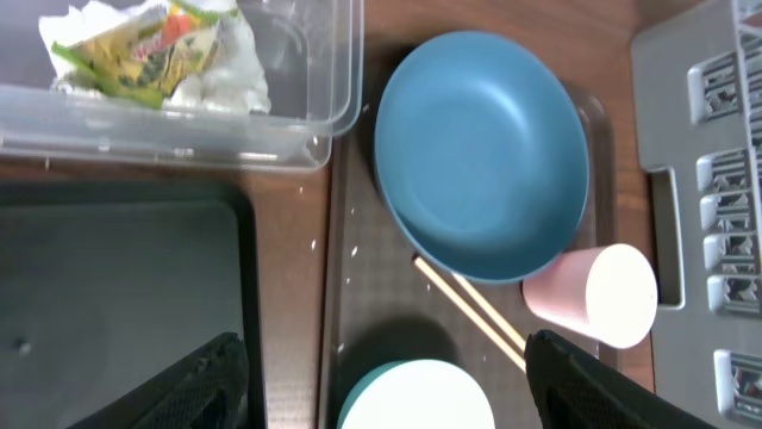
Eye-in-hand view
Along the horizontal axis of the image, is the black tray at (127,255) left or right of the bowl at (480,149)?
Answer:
left
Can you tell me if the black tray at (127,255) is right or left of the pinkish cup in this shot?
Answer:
left
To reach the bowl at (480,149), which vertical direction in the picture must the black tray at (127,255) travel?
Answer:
up
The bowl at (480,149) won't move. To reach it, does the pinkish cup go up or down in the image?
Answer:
up
